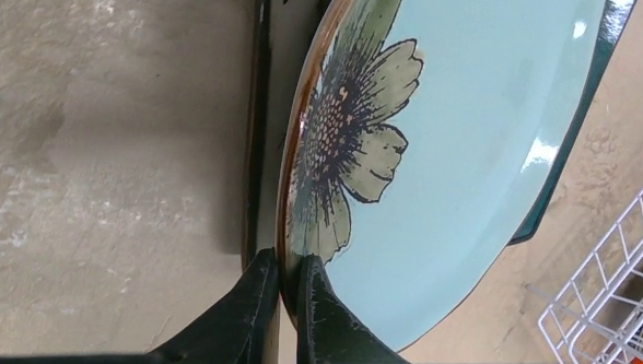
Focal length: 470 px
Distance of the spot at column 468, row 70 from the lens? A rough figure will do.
7 inches
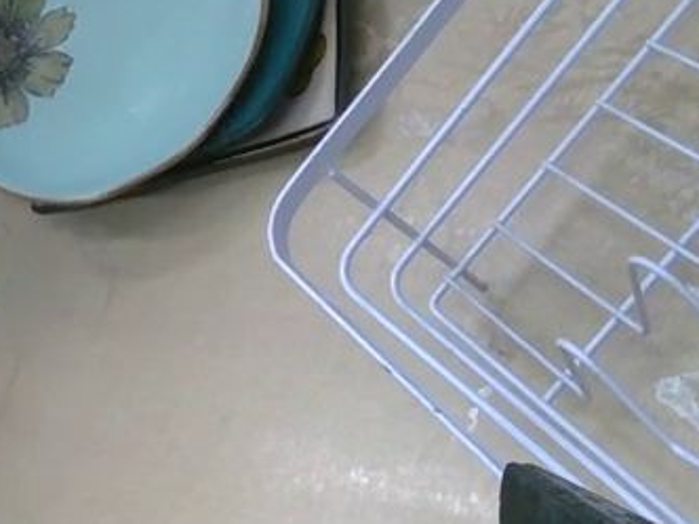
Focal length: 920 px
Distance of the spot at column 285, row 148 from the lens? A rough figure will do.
18 inches
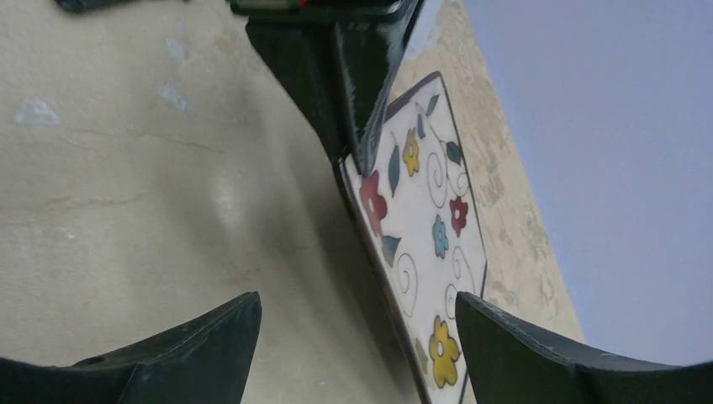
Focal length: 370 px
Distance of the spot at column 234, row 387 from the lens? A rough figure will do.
4 inches
